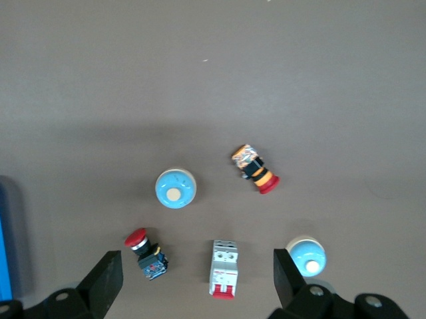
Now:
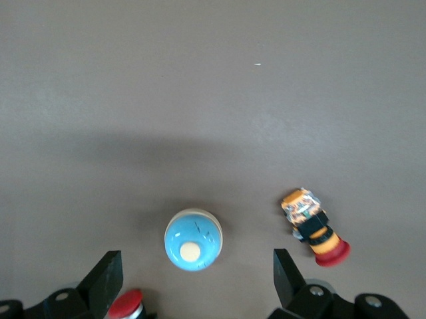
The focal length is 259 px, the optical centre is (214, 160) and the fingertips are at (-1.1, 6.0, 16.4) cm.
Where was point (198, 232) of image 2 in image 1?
[178, 182]
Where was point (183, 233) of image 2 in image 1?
[167, 184]
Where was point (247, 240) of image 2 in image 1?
[213, 184]
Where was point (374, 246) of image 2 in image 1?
[297, 177]
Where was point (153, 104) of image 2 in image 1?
[134, 97]
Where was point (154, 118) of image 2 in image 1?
[136, 107]
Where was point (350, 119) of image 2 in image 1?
[274, 92]
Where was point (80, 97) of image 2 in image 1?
[80, 97]
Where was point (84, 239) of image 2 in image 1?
[99, 199]
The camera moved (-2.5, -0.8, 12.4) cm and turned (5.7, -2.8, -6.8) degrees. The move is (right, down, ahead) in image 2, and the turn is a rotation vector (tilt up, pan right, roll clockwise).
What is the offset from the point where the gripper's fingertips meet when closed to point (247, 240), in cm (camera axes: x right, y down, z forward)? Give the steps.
Same point in image 1: (213, 184)
Lens distortion: small
Without the rotation = (213, 184) rotated by (-5.7, 2.8, 6.8) degrees = (221, 211)
Parallax in y = 211 − 240 = -29 px
Pixels from centre = 211 − 160 = 51 px
Depth = (focal length × move down − pixels from centre × move ahead) / parallax = (259 × (-0.8) − 51 × 12.4) / (-29) = (-207.2 − 632.4) / (-29) = -839.6 / (-29) = 29.0 cm
Right of the camera = (x − centre x) × depth / focal length = (247 − 214) × 29.0 / 259 = 3.7 cm
Down from the camera = (y − centre y) × depth / focal length = (240 − 160) × 29.0 / 259 = 9.0 cm
Offset = (right, down, depth) − fingertips = (3.7, 9.0, 29.0) − (-1.1, 6.0, 16.4) = (4.8, 3.0, 12.6) cm
Between the fingers? no
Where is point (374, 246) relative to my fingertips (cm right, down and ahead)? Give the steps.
Same point in image 1: (297, 177)
Lens distortion: small
Without the rotation = (297, 177) rotated by (-5.7, 2.8, 6.8) degrees = (308, 214)
Parallax in x = 308 − 374 = -66 px
Pixels from centre = 308 − 214 = 94 px
Depth = (focal length × move right − pixels from centre × move ahead) / parallax = (259 × (-2.5) − 94 × 12.4) / (-66) = (-647.5 − 1165.6) / (-66) = -1813.1 / (-66) = 27.5 cm
Right of the camera ≈ 17.2 cm
Down from the camera ≈ 9.3 cm
Offset = (right, down, depth) − fingertips = (17.2, 9.3, 27.5) − (-1.1, 6.0, 16.4) = (18.3, 3.3, 11.1) cm
Between the fingers? no
